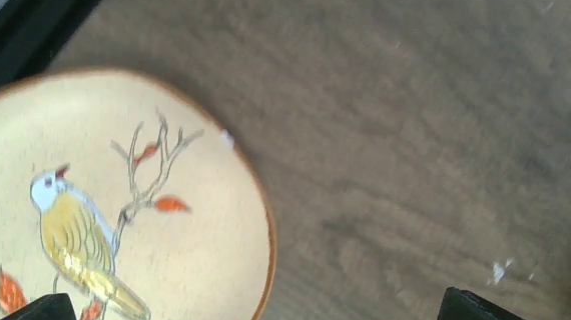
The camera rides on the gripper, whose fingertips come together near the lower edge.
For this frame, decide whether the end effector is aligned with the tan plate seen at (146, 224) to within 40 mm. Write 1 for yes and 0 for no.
0

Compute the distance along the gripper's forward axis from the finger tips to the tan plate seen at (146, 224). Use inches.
5.1 in

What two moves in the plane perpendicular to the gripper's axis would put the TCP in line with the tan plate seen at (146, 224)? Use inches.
2.6 in left, 2.2 in down

